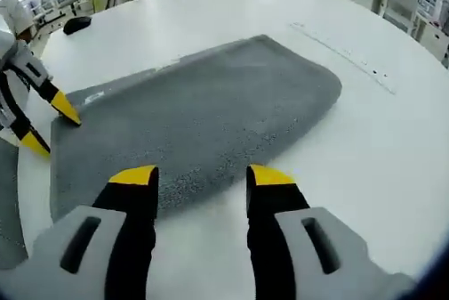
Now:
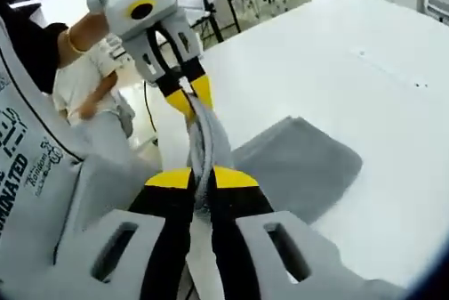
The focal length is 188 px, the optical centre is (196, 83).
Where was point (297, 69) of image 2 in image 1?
[208, 27]
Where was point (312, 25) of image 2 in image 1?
out of view
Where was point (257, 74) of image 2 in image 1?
[156, 28]
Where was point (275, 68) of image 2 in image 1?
[180, 24]
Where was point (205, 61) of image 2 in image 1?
[108, 16]
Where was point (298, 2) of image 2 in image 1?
out of view
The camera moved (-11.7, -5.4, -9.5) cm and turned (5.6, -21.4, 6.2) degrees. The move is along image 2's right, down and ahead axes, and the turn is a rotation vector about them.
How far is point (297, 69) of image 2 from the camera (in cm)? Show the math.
Same point in image 1: (208, 27)
Lens distortion: too large to triangulate
Depth by eye ≈ 45.2 cm
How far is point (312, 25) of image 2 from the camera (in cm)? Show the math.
Same point in image 1: out of view, so can't triangulate
Depth by eye ≈ 60.7 cm
